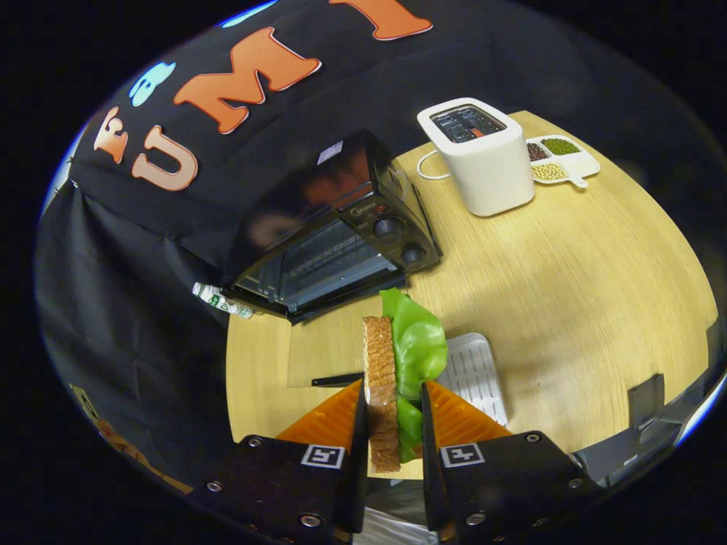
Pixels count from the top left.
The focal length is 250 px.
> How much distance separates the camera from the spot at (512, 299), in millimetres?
Approximately 277 millimetres.
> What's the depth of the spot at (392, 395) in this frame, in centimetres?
Approximately 11.6 centimetres.
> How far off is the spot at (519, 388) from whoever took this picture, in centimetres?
Approximately 21.9 centimetres.
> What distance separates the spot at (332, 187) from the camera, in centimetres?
Approximately 28.7 centimetres.
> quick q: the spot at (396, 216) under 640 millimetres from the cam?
Yes.
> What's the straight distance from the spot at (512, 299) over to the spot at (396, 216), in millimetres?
Approximately 191 millimetres.
